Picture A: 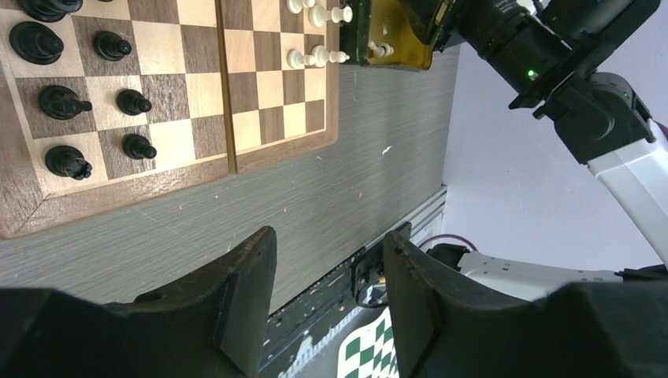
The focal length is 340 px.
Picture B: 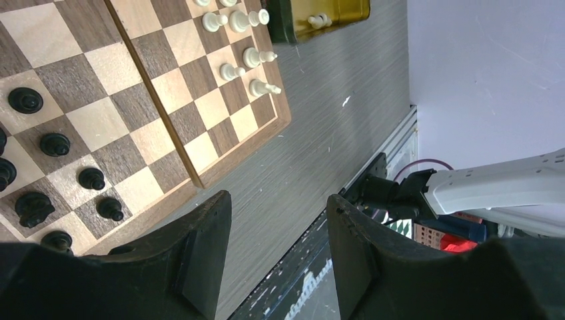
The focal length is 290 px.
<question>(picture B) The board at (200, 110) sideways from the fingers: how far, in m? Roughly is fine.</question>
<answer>Left: 0.07 meters</answer>
